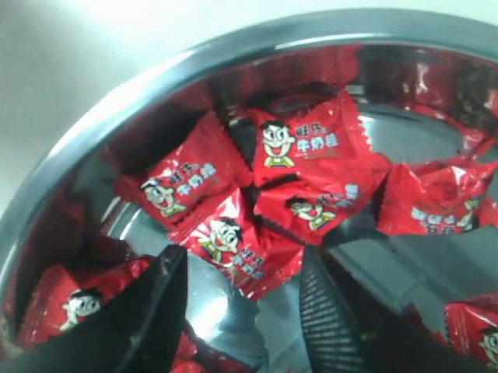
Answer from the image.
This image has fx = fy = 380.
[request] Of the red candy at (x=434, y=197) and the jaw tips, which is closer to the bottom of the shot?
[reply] the jaw tips
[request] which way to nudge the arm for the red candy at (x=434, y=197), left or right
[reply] right
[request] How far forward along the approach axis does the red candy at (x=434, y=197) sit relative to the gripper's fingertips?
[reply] about 0.7 cm
